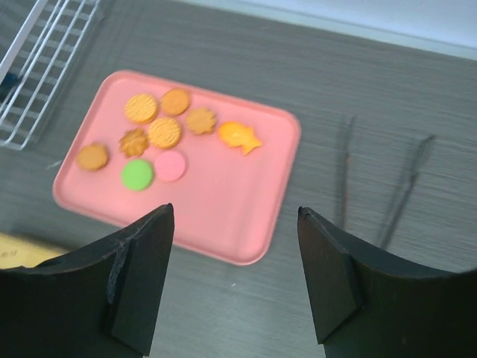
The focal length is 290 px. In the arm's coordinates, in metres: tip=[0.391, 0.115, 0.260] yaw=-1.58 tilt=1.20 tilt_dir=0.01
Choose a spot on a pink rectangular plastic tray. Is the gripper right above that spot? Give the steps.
Pink rectangular plastic tray: pixel (227, 197)
Where the gripper would land: (246, 252)
Error right in the image ≈ -0.025 m
Error up in the image ≈ 0.072 m
Image right, in the arm's axes = (cos(yaw), sin(yaw)) = (cos(-1.58), sin(-1.58)) = (-0.009, -1.000)
Image up, in the arm's axes = (-sin(yaw), cos(yaw)) = (1.000, -0.009)
Move = error right · image right + error up · image up = -0.025 · (-0.009, -1.000) + 0.072 · (1.000, -0.009) = (0.072, 0.024) m
New position = tip + move = (0.391, 0.115) + (0.072, 0.024) = (0.463, 0.139) m
Distance to move = √(0.072² + 0.024²) = 0.076 m
Lined up (within 0.02 m)? 0.076 ≥ 0.02, so no
